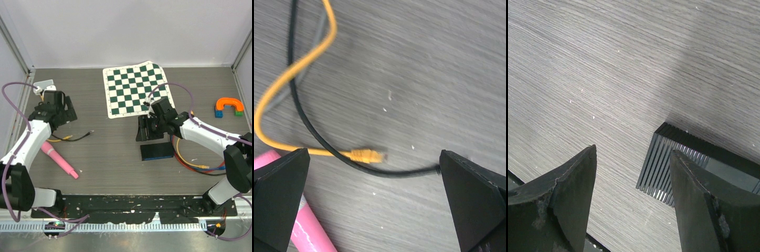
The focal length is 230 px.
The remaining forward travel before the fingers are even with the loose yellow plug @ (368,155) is 2.3 inches.
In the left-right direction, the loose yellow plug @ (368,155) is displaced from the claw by 0.3 inches left.
